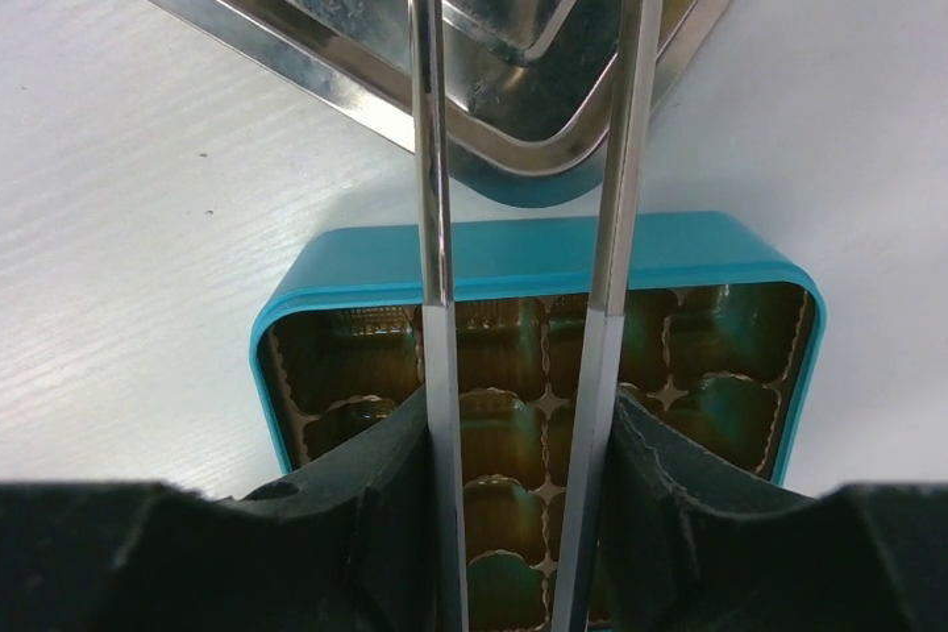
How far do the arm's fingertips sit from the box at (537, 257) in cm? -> 5.0 centimetres
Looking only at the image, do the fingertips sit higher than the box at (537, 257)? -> no
